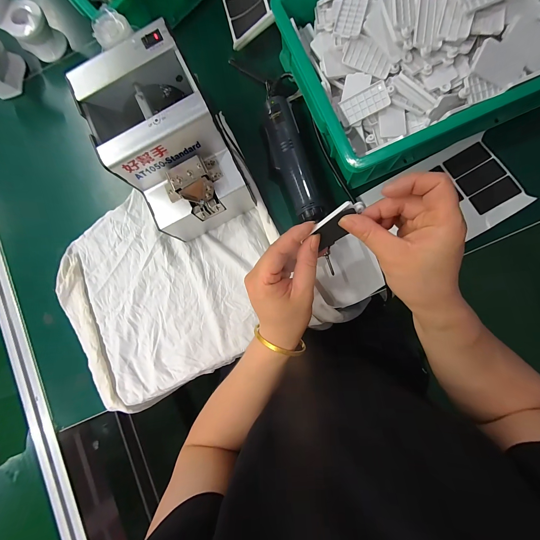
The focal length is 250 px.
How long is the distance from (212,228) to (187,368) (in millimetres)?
215

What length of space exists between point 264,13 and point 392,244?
40.0cm

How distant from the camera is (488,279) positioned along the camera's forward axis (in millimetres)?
966

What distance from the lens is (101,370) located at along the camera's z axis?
0.367 m

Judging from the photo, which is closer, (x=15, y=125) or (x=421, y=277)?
(x=421, y=277)

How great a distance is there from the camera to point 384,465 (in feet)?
0.619

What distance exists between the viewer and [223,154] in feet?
1.005

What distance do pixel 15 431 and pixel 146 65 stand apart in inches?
23.55

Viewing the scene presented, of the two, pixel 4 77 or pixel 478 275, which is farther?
pixel 478 275

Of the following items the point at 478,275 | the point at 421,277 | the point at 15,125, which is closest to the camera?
the point at 421,277

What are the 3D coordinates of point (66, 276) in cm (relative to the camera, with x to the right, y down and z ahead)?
(-31.4, 1.0, 37.9)

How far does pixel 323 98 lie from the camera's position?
304mm

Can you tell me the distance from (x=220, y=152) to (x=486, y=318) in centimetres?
123.9

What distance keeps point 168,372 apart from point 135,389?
5.5cm

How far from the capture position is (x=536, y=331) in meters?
0.875

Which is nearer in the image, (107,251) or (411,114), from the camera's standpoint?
(411,114)

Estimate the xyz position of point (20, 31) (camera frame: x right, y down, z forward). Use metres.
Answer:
(-0.430, -0.411, 0.423)

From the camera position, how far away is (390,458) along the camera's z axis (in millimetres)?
193

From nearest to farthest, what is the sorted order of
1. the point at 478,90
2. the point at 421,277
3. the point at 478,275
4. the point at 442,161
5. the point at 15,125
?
the point at 421,277
the point at 478,90
the point at 442,161
the point at 15,125
the point at 478,275

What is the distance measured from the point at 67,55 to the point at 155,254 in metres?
0.430

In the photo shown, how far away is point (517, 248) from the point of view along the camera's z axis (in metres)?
0.858

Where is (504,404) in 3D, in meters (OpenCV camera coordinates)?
(0.235, 0.135, 0.246)

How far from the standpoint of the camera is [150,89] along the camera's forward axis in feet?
0.975
